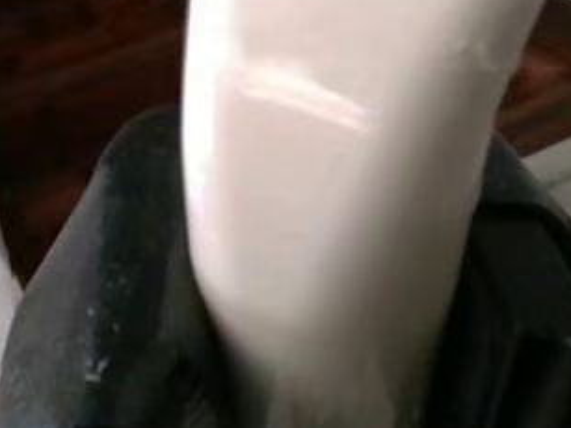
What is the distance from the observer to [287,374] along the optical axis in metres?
0.077

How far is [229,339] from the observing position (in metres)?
0.076

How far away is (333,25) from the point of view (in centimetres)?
8.8

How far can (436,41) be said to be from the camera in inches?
3.41

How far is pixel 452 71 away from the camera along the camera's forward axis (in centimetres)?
8.9

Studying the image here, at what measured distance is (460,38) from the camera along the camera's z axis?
8.7cm

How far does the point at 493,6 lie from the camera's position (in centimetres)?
8.6
